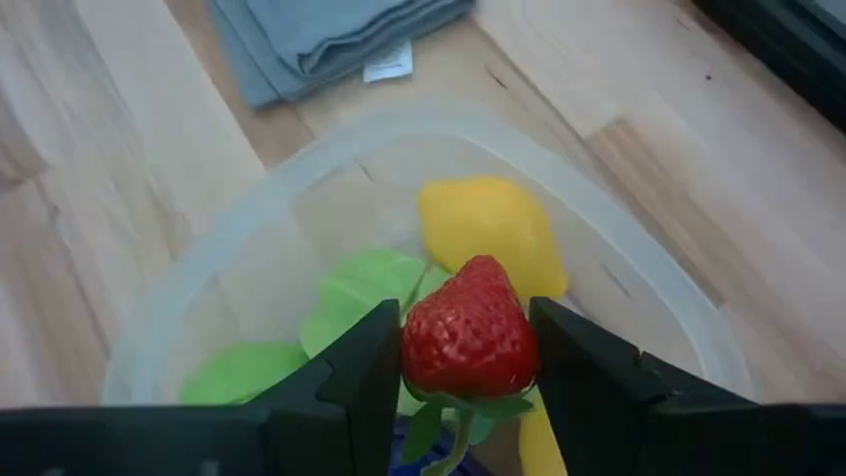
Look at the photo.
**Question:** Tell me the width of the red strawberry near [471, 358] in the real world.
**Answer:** That'd be about 3.0 centimeters.

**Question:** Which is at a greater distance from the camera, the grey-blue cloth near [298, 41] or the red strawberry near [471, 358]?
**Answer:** The grey-blue cloth is the more distant one.

